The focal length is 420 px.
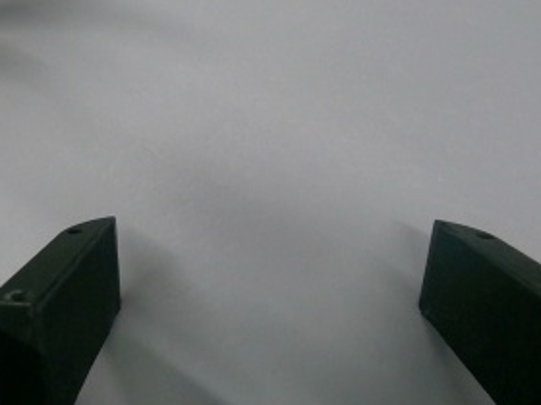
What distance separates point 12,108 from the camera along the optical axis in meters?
0.13

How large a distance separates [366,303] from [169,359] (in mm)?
49

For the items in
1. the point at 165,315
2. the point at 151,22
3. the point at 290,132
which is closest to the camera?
the point at 165,315

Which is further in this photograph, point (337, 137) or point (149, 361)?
point (337, 137)

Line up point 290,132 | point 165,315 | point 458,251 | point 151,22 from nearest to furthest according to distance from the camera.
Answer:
point 458,251
point 165,315
point 290,132
point 151,22

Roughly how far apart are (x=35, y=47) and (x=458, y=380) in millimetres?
163

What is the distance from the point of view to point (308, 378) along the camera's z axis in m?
0.09

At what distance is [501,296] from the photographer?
0.216 feet

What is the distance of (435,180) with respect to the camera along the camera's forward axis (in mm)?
126

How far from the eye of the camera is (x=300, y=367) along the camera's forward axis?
0.312 ft

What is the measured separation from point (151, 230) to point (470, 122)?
0.10 metres

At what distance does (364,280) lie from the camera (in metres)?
0.11

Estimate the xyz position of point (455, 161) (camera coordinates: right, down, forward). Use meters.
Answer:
(0.054, -0.012, 0.130)

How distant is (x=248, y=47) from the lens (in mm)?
149

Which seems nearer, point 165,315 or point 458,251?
point 458,251

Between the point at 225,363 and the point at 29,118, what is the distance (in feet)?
0.31

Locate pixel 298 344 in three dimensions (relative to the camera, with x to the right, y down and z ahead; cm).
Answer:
(0.6, 3.3, 9.8)

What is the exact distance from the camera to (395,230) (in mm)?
116

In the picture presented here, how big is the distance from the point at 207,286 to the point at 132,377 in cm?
2.7

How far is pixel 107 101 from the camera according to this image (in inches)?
5.17

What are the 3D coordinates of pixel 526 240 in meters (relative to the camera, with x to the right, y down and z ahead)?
(0.068, 0.010, 0.118)

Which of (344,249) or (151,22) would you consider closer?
(344,249)

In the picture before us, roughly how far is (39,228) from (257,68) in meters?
0.09
